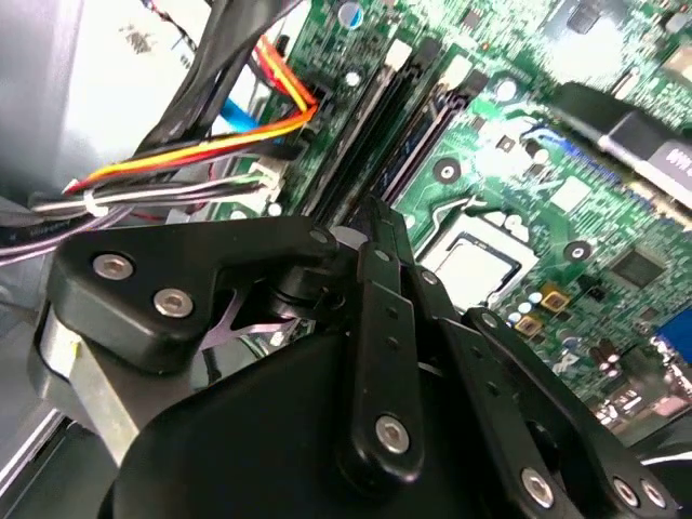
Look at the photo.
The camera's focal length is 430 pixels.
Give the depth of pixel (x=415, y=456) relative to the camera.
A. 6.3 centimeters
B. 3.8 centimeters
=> A
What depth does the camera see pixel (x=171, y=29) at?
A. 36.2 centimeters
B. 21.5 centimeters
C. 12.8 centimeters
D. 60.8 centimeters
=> C
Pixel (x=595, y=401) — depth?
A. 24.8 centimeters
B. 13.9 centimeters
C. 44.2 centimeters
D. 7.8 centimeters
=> A
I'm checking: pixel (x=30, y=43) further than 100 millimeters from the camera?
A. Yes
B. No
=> A
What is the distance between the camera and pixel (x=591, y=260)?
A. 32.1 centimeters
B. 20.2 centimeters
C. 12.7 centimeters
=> B
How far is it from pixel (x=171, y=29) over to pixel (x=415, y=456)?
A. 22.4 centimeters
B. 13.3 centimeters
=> B
